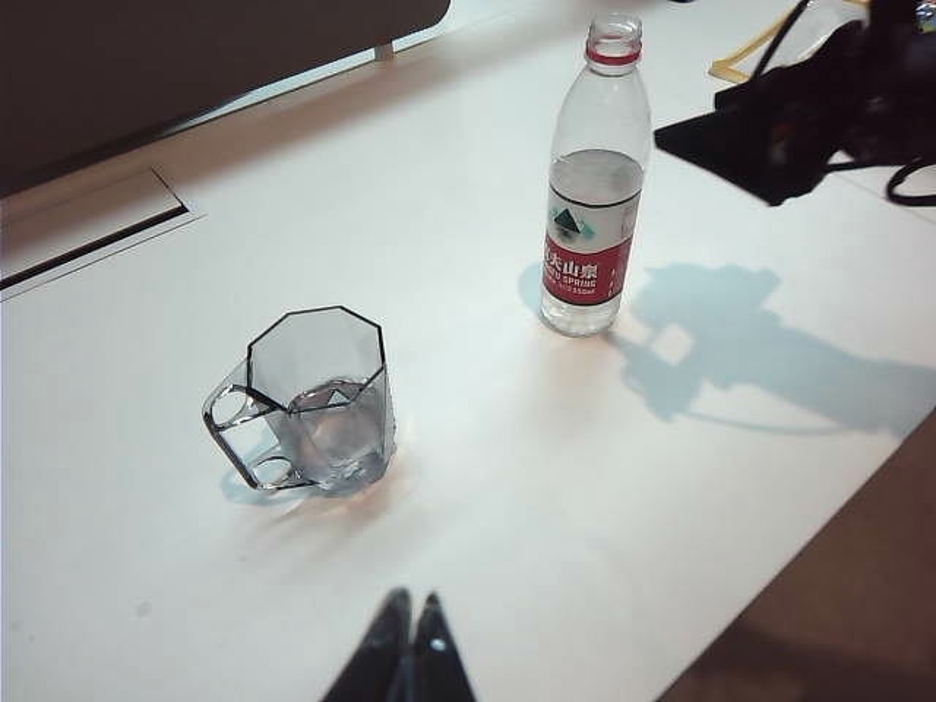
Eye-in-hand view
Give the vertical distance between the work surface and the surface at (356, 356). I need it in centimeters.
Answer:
About 6.9 centimeters.
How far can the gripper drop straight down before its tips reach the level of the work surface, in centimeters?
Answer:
About 29.3 centimeters.
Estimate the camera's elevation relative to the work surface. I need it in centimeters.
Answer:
About 39.0 centimeters.
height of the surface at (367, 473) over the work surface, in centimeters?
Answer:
About 1.6 centimeters.
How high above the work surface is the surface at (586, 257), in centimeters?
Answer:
About 8.2 centimeters.
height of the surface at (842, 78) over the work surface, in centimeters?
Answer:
About 23.4 centimeters.
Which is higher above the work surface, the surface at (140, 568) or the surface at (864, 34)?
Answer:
The surface at (864, 34).
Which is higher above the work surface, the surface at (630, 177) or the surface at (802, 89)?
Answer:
The surface at (802, 89).
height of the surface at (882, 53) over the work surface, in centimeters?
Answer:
About 24.6 centimeters.
